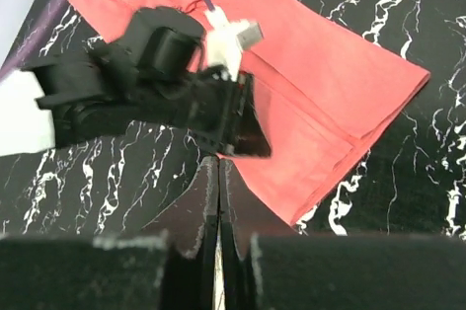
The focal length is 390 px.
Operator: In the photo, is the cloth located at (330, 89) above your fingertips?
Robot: Yes.
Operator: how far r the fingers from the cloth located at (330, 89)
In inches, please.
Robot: 15.6 inches.
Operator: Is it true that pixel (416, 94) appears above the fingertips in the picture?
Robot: Yes.
